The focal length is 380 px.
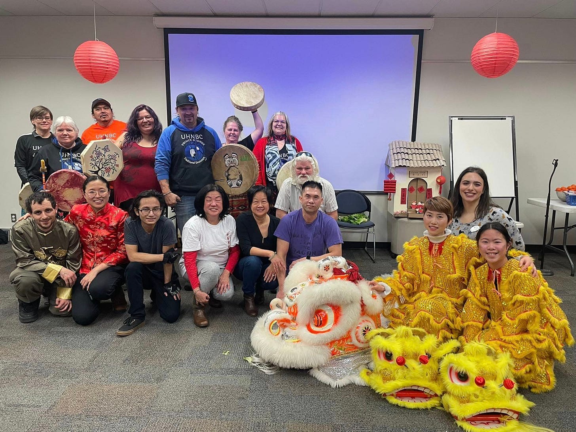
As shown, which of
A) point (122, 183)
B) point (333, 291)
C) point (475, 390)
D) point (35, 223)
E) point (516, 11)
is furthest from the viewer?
point (516, 11)

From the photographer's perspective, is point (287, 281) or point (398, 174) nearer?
point (287, 281)

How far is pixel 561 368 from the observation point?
229 centimetres

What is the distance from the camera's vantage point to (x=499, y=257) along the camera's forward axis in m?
2.06

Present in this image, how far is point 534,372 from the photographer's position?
2006 mm

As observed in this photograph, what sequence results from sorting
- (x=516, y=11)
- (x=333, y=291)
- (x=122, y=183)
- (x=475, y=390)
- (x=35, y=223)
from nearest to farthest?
(x=475, y=390), (x=333, y=291), (x=35, y=223), (x=122, y=183), (x=516, y=11)

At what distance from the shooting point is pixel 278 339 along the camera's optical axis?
88.5 inches

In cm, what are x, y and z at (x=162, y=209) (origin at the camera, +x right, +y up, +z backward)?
(-94, 5, -290)

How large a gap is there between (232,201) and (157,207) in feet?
2.53

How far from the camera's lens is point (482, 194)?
2578 mm

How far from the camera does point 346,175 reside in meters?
4.99

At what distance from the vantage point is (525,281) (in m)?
2.00

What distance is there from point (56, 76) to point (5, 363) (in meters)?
3.95

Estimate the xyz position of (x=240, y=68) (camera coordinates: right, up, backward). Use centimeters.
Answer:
(-59, 183, -478)

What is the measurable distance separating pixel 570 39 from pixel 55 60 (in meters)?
6.37

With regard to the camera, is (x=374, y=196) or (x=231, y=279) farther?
(x=374, y=196)

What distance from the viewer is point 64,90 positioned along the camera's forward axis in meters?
4.95

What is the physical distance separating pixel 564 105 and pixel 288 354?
485 centimetres

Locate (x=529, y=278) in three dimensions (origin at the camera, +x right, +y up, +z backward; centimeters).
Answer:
(126, -32, -200)

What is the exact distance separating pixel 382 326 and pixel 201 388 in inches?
44.5

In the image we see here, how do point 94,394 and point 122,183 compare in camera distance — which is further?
point 122,183

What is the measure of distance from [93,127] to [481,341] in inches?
148

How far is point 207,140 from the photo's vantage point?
11.0ft
